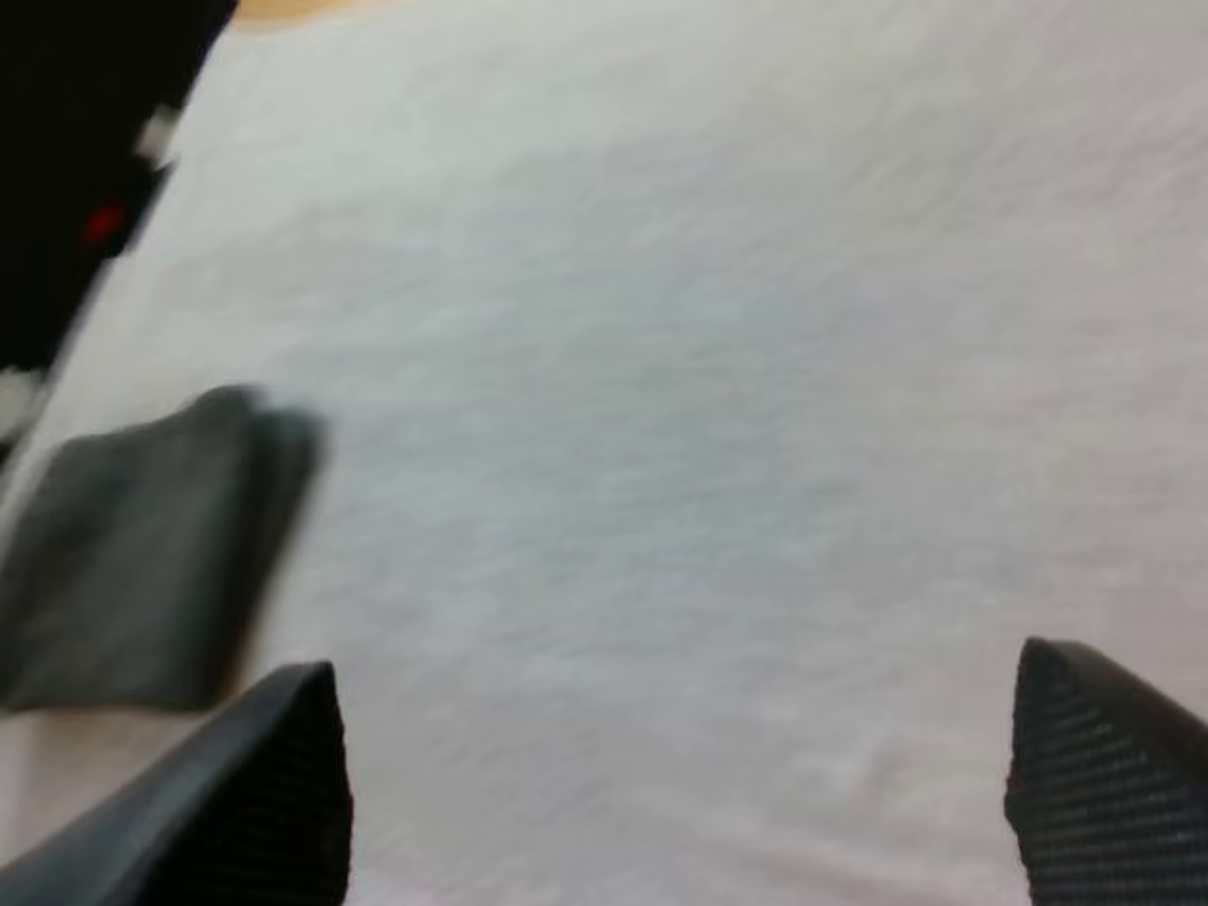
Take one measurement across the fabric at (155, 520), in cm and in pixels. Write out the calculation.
Real size ≈ 16.7 cm
Endpoints: (79, 704), (208, 392)
Size in the image = √((208 - 79)² + (704 - 392)²) = 338 px
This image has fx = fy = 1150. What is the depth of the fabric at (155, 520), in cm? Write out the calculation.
Distance from the camera = focal length · real size / size in the image = 1150 · 16.7 / 338 = 56.8 cm
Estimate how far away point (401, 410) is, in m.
0.563
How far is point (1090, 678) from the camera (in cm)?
9.8
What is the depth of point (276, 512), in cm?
57.4
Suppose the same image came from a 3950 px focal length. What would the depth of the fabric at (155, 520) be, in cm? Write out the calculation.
Distance from the camera = focal length · real size / size in the image = 3950 · 16.7 / 338 = 195.2 cm
